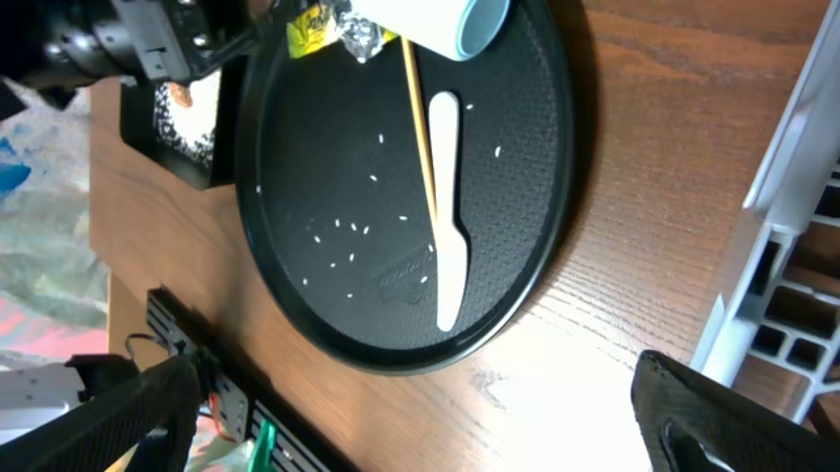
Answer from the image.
(1) which direction should the robot hand go, and how much, to face the white spoon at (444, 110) straight on
(in inches) Reply in plain English.
Solution: Roughly 0.7 inches right and 1.0 inches up.
(2) Could you estimate how far the round black tray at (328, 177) is from the fingertips of the gripper? (in inches) Reply in plain English.
Solution: 12.6 inches, roughly.
(3) Is the white spoon still farther away than 19 inches along the line the tool tip is pointing?
Solution: no
